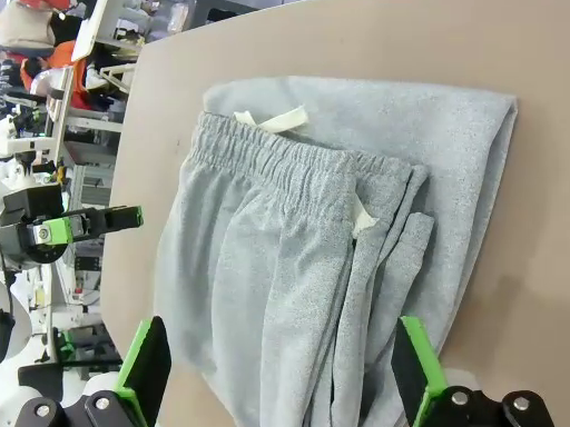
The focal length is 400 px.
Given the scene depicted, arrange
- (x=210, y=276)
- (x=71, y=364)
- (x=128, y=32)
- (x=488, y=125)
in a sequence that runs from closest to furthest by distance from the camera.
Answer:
(x=488, y=125), (x=210, y=276), (x=71, y=364), (x=128, y=32)

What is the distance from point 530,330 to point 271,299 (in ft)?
0.50

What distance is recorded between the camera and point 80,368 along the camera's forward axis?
2.96 m

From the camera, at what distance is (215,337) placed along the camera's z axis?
311 mm

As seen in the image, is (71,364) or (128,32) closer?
(71,364)

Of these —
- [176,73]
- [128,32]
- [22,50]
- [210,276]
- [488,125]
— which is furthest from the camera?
[128,32]

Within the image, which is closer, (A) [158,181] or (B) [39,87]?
(A) [158,181]

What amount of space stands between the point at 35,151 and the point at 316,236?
0.36m

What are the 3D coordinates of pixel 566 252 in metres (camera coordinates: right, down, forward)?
(0.140, 0.020, 0.167)

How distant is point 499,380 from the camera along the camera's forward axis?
187mm

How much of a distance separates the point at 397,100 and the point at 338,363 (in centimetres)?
16.9

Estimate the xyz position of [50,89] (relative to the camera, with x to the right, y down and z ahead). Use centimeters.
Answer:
(-131.4, -69.7, 192.5)

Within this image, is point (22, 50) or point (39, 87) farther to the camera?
point (22, 50)

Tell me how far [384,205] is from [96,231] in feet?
0.94

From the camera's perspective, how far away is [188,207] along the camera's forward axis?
32.7cm

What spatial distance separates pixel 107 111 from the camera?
10.443 feet

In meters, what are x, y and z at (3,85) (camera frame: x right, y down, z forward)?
(-2.816, -1.291, 3.203)

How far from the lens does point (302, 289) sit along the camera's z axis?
0.752ft

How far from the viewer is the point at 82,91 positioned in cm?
295.4

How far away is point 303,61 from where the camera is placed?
0.34 metres

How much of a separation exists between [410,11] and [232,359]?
29.2 cm

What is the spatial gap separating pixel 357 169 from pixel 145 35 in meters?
4.08

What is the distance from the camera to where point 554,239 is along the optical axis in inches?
6.79
